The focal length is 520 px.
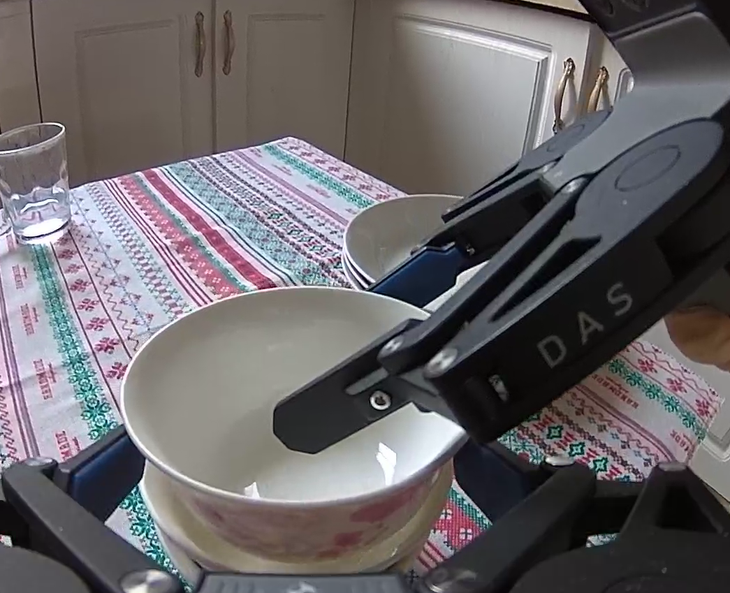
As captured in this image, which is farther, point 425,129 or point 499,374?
point 425,129

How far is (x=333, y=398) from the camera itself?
133 mm

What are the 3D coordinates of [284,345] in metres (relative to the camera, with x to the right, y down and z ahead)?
(-0.031, 0.019, 0.199)

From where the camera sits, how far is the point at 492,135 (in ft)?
3.241

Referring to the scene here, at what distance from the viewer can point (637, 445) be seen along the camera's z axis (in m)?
0.287

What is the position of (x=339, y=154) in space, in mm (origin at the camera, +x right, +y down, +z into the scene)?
(-65, -381, 1367)

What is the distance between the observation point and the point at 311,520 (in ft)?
0.380

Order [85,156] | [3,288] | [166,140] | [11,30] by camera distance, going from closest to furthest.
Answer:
[3,288]
[11,30]
[85,156]
[166,140]

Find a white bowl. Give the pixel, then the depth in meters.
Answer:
[236, 383], 0.187 meters

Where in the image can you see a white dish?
[181,529]

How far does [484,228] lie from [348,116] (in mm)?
1223

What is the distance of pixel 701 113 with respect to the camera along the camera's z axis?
0.099 metres

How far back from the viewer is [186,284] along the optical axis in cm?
38.4

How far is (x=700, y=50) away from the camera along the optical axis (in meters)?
0.105

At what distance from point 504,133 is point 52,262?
2.753ft

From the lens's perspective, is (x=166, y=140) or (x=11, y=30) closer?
(x=11, y=30)

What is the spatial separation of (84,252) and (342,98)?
1010 millimetres

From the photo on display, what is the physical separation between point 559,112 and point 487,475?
86.8cm

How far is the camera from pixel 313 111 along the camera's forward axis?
1.246 meters
